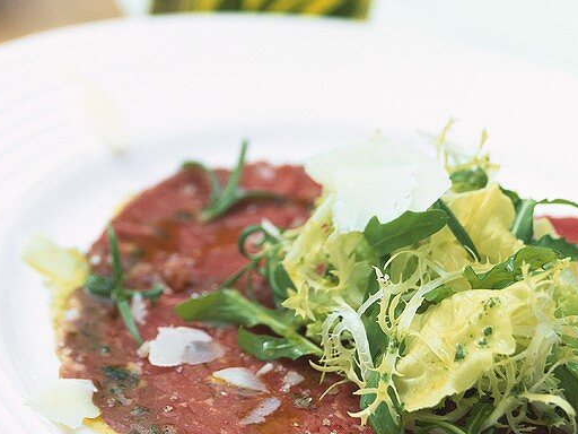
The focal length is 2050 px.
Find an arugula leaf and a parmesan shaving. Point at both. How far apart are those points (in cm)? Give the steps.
Arugula leaf: pixel (252, 319), depth ~ 59.9 cm
Parmesan shaving: pixel (378, 180), depth ~ 58.2 cm
Offset in the image plane ~ 5.4 cm
Depth offset = 59.9 - 58.2 = 1.7 cm
Total distance = sqrt(offset in the image plane**2 + depth offset**2) = sqrt(5.4**2 + 1.7**2) = 5.7 cm
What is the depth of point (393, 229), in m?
0.578
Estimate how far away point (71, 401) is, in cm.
56.0
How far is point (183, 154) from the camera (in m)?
0.716
